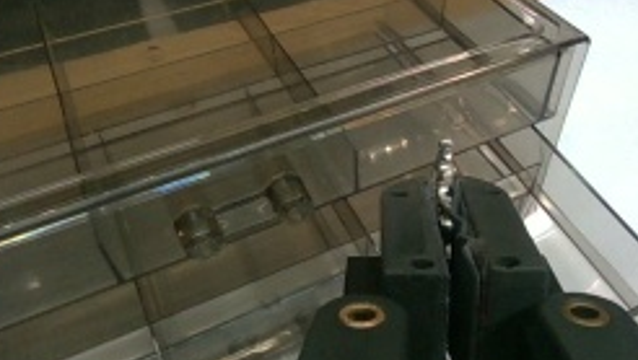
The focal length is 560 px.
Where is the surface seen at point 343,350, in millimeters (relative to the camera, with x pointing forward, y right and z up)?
(65, 3, -20)

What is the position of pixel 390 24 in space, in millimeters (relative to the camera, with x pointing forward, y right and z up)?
(271, 35, 74)

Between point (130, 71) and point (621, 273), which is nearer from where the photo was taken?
point (621, 273)

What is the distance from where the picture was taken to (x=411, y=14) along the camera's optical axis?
253 millimetres

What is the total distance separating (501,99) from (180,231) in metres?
0.105

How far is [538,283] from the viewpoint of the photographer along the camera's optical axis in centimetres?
7.3

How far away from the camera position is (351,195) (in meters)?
0.175

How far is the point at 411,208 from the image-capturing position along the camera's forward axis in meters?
0.094

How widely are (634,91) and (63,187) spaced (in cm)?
30.0

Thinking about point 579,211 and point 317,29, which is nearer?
point 579,211

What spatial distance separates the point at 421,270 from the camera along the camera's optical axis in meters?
0.076

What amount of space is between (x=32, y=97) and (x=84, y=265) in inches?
4.48

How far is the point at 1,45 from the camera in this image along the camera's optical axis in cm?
22.6

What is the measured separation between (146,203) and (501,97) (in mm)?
110

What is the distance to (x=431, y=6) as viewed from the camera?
236 millimetres

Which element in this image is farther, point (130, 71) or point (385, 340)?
point (130, 71)

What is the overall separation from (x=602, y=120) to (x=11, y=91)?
10.99 inches

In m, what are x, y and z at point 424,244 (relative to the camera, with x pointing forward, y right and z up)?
(0.083, 0.016, -0.010)

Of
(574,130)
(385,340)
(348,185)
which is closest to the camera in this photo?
(385,340)

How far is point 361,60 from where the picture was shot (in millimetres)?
261

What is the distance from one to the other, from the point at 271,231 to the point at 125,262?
0.132ft

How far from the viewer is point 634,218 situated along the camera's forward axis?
0.811ft

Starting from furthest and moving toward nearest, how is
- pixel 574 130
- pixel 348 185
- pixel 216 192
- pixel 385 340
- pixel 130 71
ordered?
pixel 574 130, pixel 130 71, pixel 348 185, pixel 216 192, pixel 385 340
